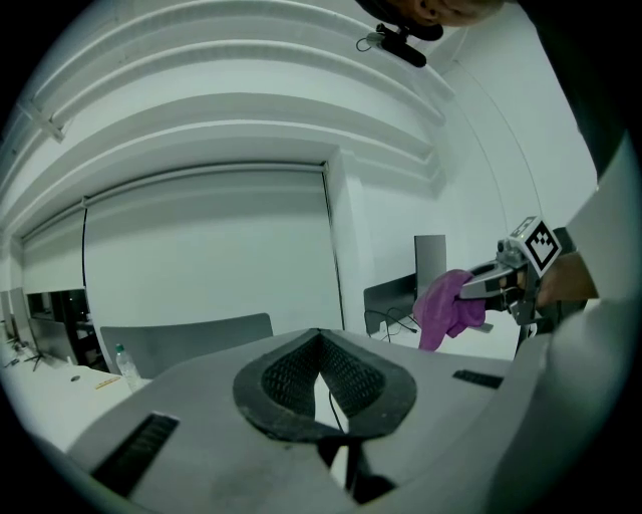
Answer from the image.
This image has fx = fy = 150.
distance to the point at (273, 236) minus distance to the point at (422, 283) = 21cm
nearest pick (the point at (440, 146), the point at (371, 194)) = the point at (371, 194)
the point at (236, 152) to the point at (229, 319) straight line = 80cm
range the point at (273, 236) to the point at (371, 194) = 63cm
